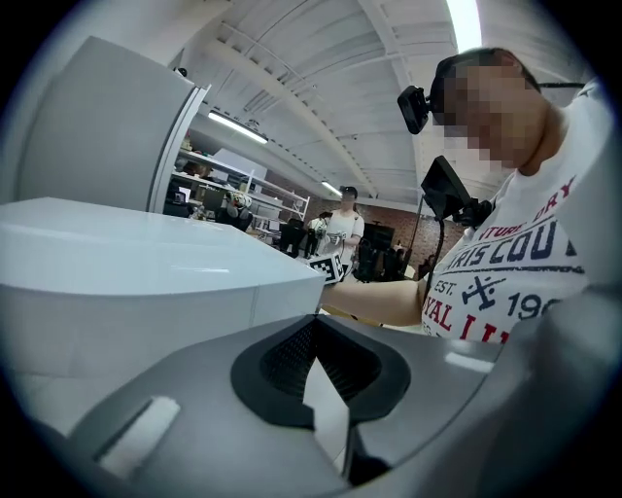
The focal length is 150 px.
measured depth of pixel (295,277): 136 millimetres
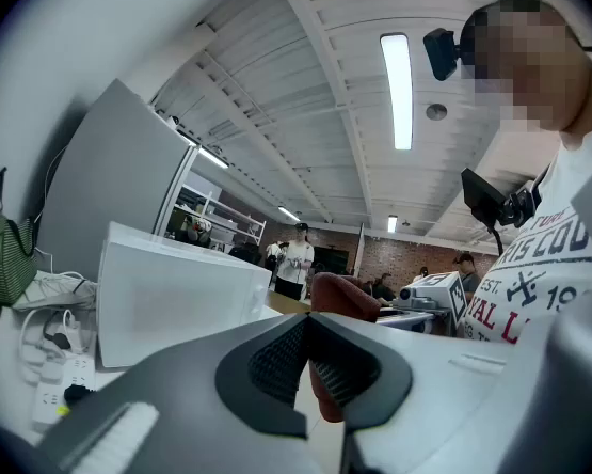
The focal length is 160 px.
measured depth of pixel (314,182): 3696 millimetres
